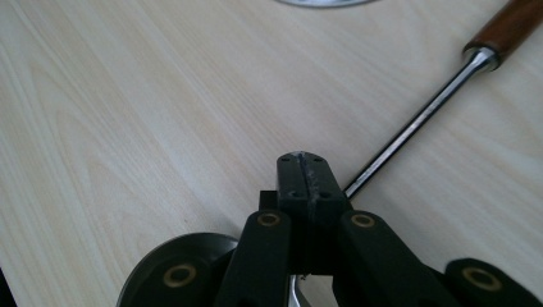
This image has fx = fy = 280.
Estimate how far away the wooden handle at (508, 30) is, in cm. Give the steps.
True size ~ 1.6 cm
Edges: (495, 17), (520, 42)
Apparent size = sqrt((520 - 495)**2 + (42 - 17)**2) = 35 px
Depth = focal length * true size / apparent size = 280 * 1.6 / 35 = 12.8 cm
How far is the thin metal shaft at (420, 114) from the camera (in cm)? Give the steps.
True size ~ 8.0 cm
Edges: (362, 168), (491, 51)
Apparent size = sqrt((491 - 362)**2 + (168 - 51)**2) = 174 px
Depth = focal length * true size / apparent size = 280 * 8.0 / 174 = 12.9 cm
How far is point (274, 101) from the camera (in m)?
0.148
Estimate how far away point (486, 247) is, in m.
0.117
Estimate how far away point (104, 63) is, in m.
0.172
